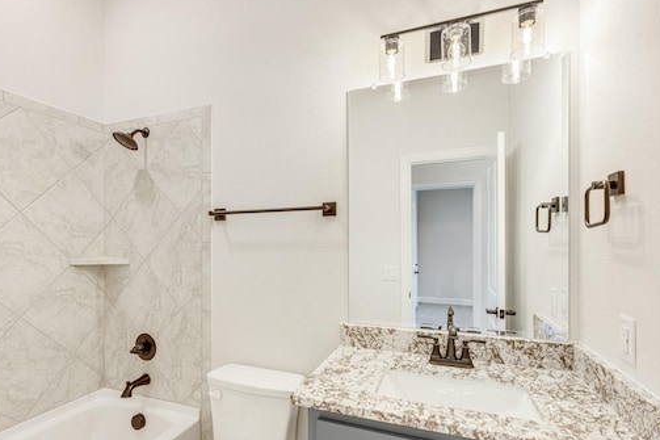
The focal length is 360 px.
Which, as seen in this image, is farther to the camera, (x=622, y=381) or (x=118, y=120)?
(x=118, y=120)

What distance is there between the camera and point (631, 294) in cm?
99

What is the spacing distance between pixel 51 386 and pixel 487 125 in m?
2.44

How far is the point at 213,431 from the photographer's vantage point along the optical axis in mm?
1676

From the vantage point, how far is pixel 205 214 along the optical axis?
6.11ft

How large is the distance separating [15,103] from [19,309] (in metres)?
1.01

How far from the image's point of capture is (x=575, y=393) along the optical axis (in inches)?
45.2

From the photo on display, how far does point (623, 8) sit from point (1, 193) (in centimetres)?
244

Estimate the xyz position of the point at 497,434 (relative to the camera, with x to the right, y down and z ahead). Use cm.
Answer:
(41, 53, 89)

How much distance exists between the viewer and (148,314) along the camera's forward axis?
193 cm

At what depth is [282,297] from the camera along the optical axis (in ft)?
5.60

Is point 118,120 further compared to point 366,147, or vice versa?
point 118,120

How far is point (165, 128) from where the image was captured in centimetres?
197

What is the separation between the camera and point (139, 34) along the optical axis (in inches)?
81.9

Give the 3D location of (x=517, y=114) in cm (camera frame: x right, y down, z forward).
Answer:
(72, -40, 149)

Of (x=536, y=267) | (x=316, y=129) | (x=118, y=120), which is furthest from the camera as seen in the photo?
(x=118, y=120)

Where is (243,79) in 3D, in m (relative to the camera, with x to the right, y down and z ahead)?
(-0.45, -0.72, 1.84)

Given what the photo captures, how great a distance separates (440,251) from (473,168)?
1.18ft

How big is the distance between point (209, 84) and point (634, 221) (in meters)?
1.84

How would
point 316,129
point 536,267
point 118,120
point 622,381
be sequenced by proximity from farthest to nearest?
point 118,120
point 316,129
point 536,267
point 622,381

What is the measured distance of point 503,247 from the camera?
147cm

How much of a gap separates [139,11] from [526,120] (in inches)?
84.9

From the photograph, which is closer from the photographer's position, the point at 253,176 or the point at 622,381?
the point at 622,381
